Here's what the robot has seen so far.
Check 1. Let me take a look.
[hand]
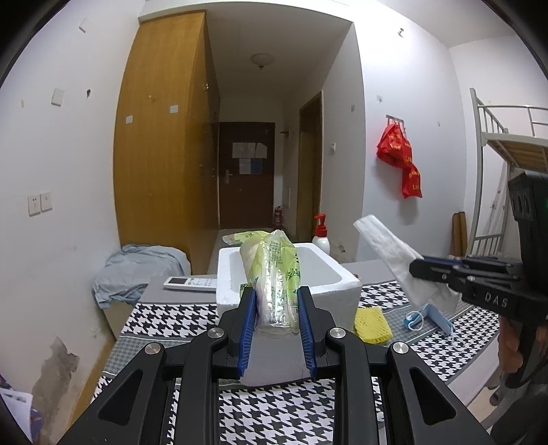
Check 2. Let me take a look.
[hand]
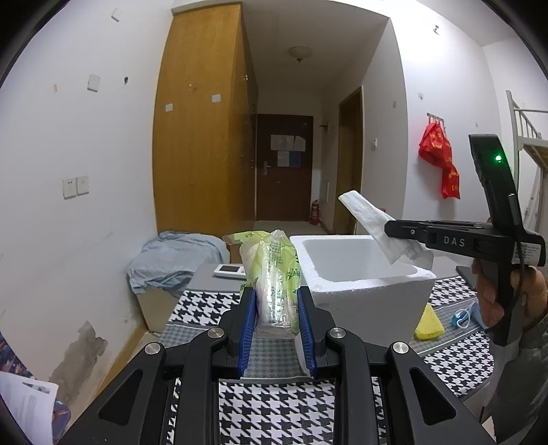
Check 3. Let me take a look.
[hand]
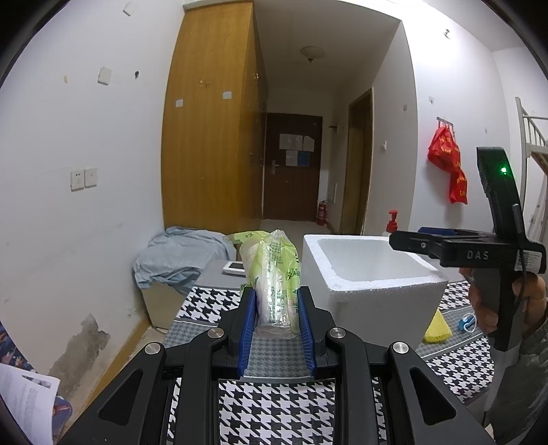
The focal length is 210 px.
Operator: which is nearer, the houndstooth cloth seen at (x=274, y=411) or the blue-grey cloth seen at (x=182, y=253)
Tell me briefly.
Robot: That's the houndstooth cloth.
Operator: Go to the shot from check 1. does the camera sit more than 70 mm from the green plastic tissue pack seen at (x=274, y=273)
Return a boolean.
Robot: true
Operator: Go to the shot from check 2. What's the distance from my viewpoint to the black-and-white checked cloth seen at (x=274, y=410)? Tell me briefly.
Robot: Depth: 203 mm.
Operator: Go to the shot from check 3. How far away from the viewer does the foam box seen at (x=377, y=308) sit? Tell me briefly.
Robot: 202 mm.
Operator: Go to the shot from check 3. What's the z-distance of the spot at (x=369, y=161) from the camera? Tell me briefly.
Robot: Around 2057 mm.
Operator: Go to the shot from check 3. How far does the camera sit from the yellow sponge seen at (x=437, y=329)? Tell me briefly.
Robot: 295 mm.
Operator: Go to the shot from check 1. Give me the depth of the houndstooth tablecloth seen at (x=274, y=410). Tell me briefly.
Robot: That's 214 mm.
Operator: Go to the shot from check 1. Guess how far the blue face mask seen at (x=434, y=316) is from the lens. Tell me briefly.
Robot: The camera is 351 mm from the blue face mask seen at (x=434, y=316).
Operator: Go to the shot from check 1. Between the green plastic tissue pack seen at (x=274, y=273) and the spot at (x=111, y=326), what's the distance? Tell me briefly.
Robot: approx 1432 mm
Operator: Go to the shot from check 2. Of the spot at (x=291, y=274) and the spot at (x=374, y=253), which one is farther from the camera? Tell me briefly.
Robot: The spot at (x=374, y=253) is further away.
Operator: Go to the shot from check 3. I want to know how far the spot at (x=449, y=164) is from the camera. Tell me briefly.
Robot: It's roughly 1086 mm from the lens.
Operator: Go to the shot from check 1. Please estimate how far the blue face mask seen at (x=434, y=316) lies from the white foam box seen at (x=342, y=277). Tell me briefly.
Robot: That's roughly 313 mm.
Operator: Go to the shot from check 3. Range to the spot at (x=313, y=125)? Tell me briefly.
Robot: Depth: 3477 mm.
